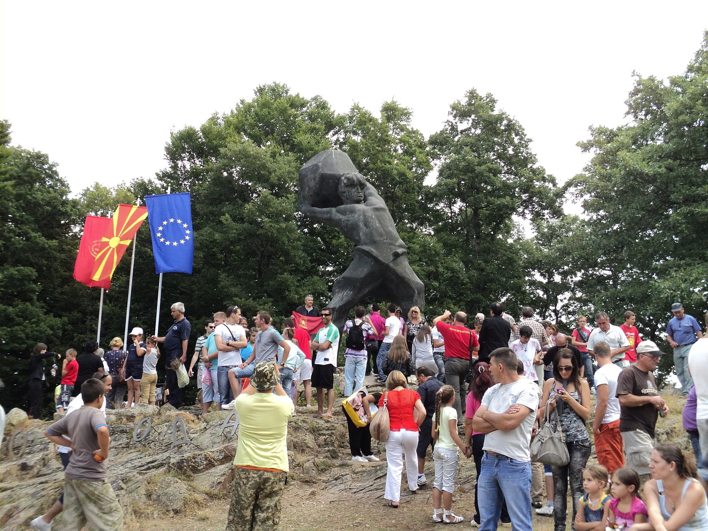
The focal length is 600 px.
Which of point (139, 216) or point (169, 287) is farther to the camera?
point (169, 287)

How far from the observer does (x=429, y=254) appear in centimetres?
2530

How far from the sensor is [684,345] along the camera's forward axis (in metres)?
10.0

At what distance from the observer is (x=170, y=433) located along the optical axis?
386 inches

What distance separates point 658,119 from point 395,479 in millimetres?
19386

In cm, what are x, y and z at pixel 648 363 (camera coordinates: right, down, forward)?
(269, 89, 546)

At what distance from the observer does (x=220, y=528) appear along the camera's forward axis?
22.2 ft

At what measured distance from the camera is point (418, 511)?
6758 mm

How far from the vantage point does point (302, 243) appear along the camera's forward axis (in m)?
25.5

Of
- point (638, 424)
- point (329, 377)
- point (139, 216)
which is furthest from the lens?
point (139, 216)

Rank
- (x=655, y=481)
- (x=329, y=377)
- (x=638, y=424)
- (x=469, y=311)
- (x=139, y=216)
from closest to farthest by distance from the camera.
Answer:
1. (x=655, y=481)
2. (x=638, y=424)
3. (x=329, y=377)
4. (x=139, y=216)
5. (x=469, y=311)

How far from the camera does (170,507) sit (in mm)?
7371

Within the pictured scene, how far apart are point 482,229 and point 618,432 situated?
71.3 feet

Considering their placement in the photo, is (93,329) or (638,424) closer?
(638,424)

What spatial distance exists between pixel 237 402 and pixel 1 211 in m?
23.9

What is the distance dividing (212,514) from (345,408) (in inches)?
81.4

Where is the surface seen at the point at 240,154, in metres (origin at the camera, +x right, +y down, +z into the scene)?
(-4.60, -4.52, 24.27)

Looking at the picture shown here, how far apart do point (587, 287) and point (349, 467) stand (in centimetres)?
1752

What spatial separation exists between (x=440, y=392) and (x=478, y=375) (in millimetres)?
483

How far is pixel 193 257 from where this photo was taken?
72.0 ft

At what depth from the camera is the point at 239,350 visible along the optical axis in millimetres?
9531

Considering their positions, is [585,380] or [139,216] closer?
[585,380]

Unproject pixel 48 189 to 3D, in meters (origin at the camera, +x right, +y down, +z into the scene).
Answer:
(-13.70, -3.38, 26.75)
